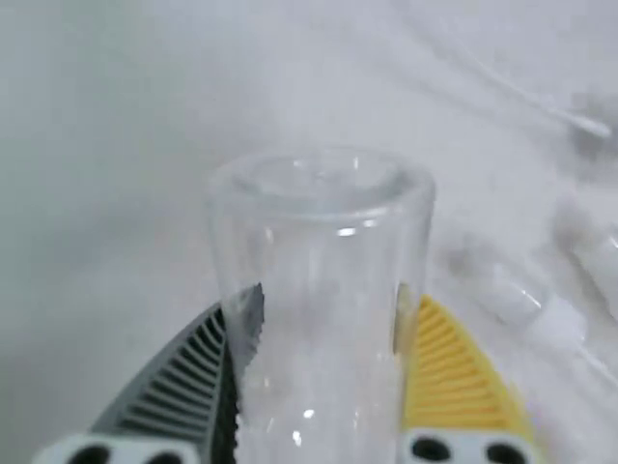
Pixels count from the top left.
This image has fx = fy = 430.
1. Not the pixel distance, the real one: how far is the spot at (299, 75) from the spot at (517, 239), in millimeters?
It's about 107 mm.
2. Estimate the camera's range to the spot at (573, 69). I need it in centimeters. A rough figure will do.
Roughly 17 cm from the viewpoint.
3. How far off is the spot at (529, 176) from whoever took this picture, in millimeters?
Looks like 171 mm.
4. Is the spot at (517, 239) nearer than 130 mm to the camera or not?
no
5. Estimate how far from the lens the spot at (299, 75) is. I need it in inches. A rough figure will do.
Close to 7 in.
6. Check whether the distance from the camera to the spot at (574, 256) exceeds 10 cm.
yes
